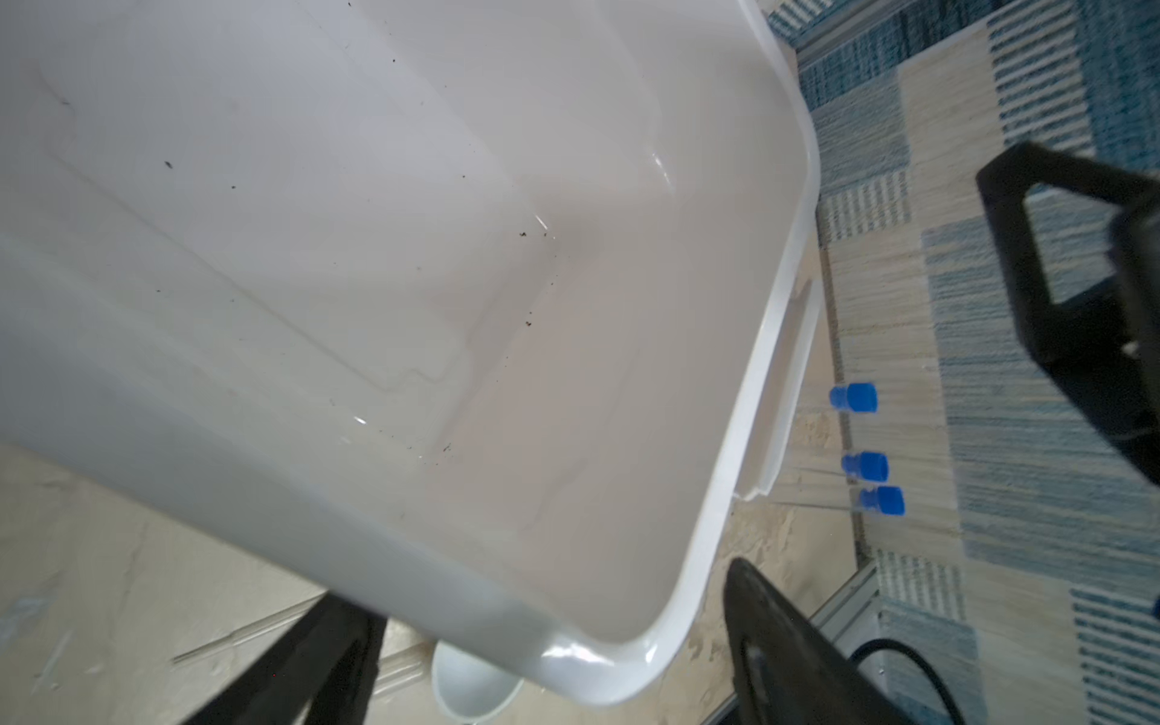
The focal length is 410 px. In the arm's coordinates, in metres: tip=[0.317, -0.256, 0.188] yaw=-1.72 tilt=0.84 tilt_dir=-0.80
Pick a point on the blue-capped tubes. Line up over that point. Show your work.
Blue-capped tubes: pixel (863, 464)
Spot straight below the gripper: (386, 490)
Offset right in the picture ≈ 0.227 m
Offset up in the picture ≈ 0.011 m
Picture right, in the arm's axes = (cos(yaw), sin(yaw)) = (cos(-1.72), sin(-1.72)) = (-0.149, -0.989)
Picture up, in the arm's axes = (-sin(yaw), cos(yaw)) = (0.989, -0.149)
Move = offset right × picture right + offset up × picture up = 0.227 × (-0.149, -0.989) + 0.011 × (0.989, -0.149) = (-0.023, -0.226) m
New position = tip + move = (0.317, -0.256) + (-0.023, -0.226) = (0.294, -0.482) m
Distance to move = √((-0.023)² + (-0.226)²) = 0.227 m
Lined up before moving (within 0.02 m)? 0.227 ≥ 0.02, so no
